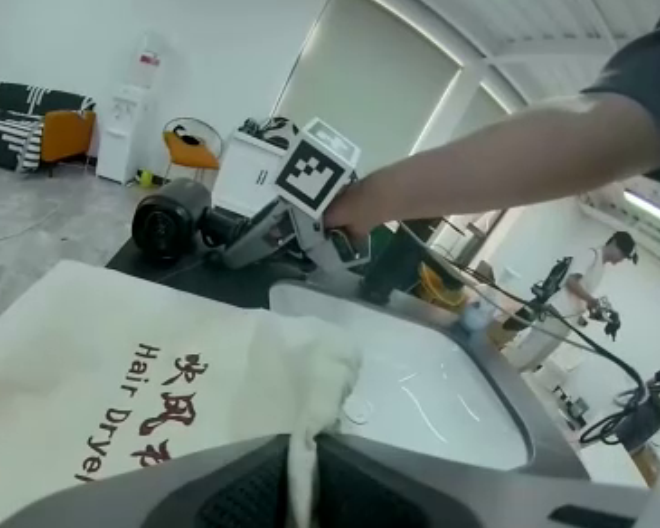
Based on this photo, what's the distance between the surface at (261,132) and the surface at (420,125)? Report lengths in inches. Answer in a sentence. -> In the real scene, the surface at (261,132) and the surface at (420,125) are separated by 68.4 in, point to point.
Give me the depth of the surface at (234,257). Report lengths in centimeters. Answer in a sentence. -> From where the picture was taken, the surface at (234,257) is about 31.8 cm away.
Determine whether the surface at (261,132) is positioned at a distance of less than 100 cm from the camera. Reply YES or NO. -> NO
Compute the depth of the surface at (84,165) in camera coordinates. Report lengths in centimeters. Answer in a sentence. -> In camera coordinates, the surface at (84,165) has a depth of 197.6 cm.
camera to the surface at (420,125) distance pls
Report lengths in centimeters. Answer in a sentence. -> The estimated depth of the surface at (420,125) from the camera is 284.0 cm.
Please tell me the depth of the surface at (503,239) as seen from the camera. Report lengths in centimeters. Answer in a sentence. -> The estimated depth of the surface at (503,239) from the camera is 375.4 cm.
